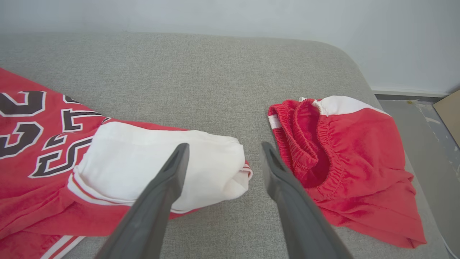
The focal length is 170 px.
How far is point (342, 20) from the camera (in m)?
0.44
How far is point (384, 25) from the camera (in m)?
0.45
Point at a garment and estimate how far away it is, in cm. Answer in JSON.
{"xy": [337, 137], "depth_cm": 20.7}
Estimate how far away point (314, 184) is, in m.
0.18
